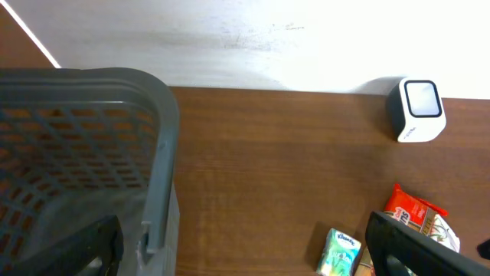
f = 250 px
Relative to my fingertips, how far to the side is the grey basket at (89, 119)? Tell me briefly.

Looks like 0.177 m to the left.

fingertips to the grey basket, forward component along the gripper's axis only? Tell me briefly.

The grey basket: 0.190 m.

